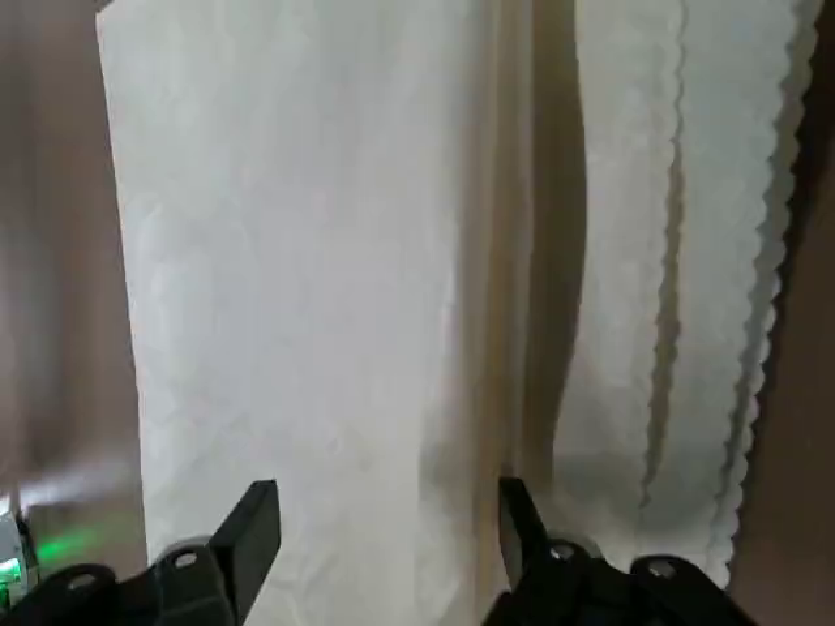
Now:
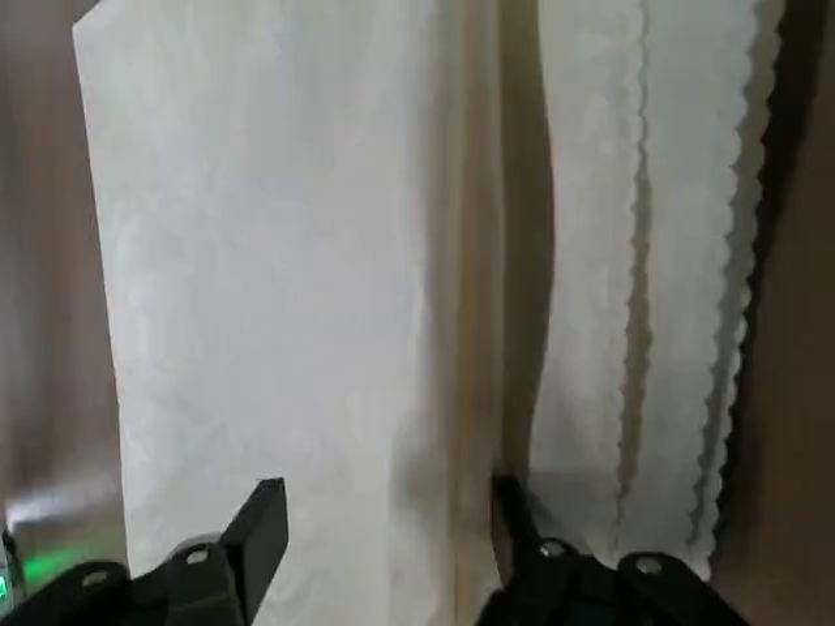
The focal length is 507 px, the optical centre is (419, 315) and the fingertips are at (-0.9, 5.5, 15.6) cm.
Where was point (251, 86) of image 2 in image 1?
[277, 80]
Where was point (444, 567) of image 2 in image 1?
[467, 553]
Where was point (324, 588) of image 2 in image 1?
[345, 571]
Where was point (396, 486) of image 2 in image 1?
[424, 472]
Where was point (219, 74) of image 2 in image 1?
[245, 68]
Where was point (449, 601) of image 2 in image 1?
[470, 587]
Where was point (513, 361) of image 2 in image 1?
[540, 351]
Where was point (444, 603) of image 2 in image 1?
[465, 588]
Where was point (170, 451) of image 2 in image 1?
[188, 441]
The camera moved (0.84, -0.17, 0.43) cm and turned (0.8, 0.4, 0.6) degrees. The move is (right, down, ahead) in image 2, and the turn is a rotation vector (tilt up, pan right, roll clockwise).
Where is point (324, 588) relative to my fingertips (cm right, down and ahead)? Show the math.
In image 1: (345, 571)
Lens distortion: small
With the camera's turn undone = (345, 571) rotated by (-0.8, -0.4, -0.6) degrees = (344, 581)
Parallax in x = 344 - 324 = 20 px
Pixels from centre = 344 - 419 = -75 px
Depth = (focal length * move right - pixels from centre * move ahead) / parallax = (507 * 0.84 - (-75) * 0.43) / 20 = (425.88 - (-32.25)) / 20 = 458.13 / 20 = 22.9 cm
Right of the camera: about -4.3 cm
Down from the camera: about 12.5 cm
From the fingertips = (right, down, depth) - fingertips = (-4.3, 12.5, 22.9) - (-0.9, 5.5, 15.6) = (-3.4, 7.0, 7.3) cm
Between the fingers? no
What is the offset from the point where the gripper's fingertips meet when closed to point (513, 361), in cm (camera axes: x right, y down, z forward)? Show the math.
In image 1: (540, 351)
Lens distortion: small
With the camera's turn undone = (540, 351) rotated by (-0.8, -0.4, -0.6) degrees = (537, 357)
Parallax in x = 537 - 513 = 24 px
Pixels from centre = 537 - 419 = 118 px
Depth = (focal length * move right - pixels from centre * move ahead) / parallax = (507 * 0.84 - 118 * 0.43) / 24 = (425.88 - 50.74) / 24 = 375.14 / 24 = 15.6 cm
Right of the camera = (x - centre x) * depth / focal length = (513 - 419) * 15.6 / 507 = 2.9 cm
Down from the camera = (y - centre y) * depth / focal length = (361 - 315) * 15.6 / 507 = 1.4 cm
From the fingertips = (right, down, depth) - fingertips = (2.9, 1.4, 15.6) - (-0.9, 5.5, 15.6) = (3.8, -4.1, 0.0) cm
Between the fingers? no
